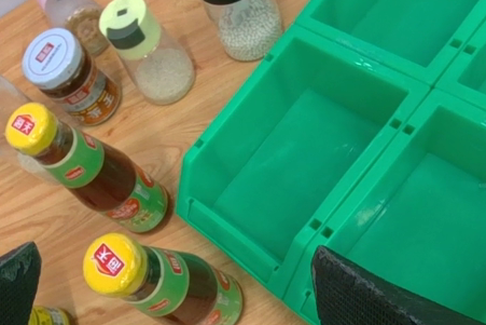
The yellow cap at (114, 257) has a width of 1.3 inches.
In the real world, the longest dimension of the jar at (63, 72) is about 4.2 inches.
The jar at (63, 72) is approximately 2.2 inches in width.
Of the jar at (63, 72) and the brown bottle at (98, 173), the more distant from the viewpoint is the jar.
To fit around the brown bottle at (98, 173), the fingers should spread 1.7 inches.
